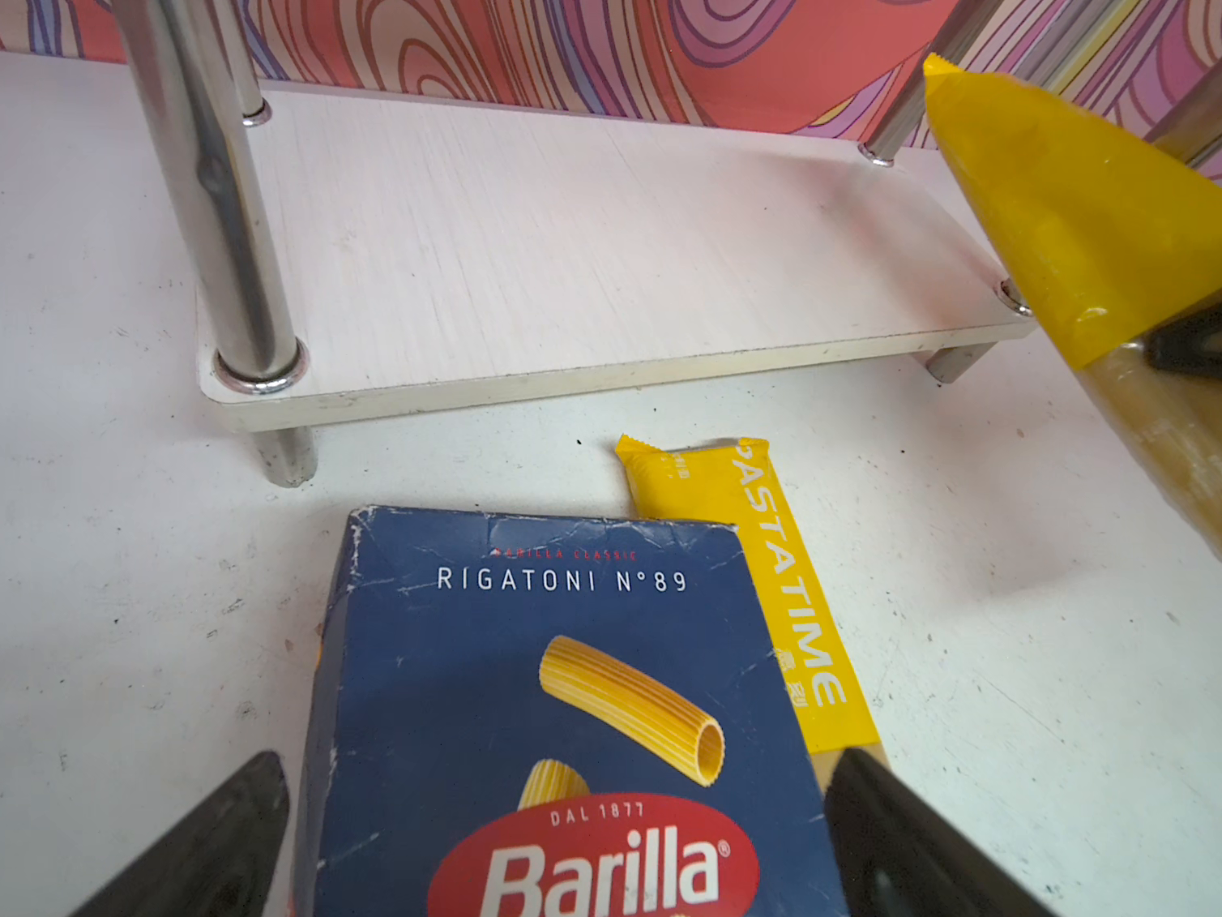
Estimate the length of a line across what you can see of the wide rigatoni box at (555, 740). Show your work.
Real size ≈ 14.6 cm
Edge pixels: (307, 740), (802, 740)
Size in pixels = 802 - 307 = 495 px
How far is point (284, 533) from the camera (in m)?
0.235
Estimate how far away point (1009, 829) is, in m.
0.244
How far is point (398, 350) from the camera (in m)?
0.217
